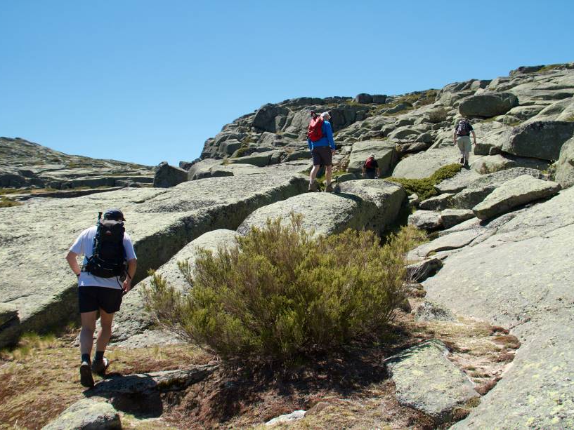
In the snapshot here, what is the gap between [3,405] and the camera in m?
5.00

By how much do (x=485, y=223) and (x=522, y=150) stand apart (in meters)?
8.59

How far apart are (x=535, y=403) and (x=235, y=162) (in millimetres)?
48779

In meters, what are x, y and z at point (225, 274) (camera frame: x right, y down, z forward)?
(-0.87, 0.84, 5.64)

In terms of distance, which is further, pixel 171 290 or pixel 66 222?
pixel 66 222

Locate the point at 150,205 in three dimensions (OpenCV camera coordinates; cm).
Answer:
(-393, -28, 1146)

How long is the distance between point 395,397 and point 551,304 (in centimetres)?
246

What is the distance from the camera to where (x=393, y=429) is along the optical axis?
3.44 m

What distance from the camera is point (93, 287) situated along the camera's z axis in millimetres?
5440

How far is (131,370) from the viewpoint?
5.57 metres

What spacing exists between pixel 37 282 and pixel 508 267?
28.1 feet

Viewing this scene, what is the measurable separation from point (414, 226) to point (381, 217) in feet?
3.26

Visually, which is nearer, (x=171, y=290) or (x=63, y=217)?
(x=171, y=290)

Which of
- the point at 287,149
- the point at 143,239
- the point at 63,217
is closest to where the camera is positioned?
the point at 143,239

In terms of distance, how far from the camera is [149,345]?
21.4ft

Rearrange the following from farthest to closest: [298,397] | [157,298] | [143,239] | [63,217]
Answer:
[63,217] > [143,239] > [157,298] > [298,397]

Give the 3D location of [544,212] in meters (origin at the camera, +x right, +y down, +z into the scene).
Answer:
(5.06, -0.06, 7.97)

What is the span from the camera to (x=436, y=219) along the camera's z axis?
11536 mm

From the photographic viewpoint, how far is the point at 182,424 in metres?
4.34

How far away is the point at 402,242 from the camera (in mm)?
6058

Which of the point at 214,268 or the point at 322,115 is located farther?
the point at 322,115

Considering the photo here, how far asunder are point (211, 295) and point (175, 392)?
4.13 ft

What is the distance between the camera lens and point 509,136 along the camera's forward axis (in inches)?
661
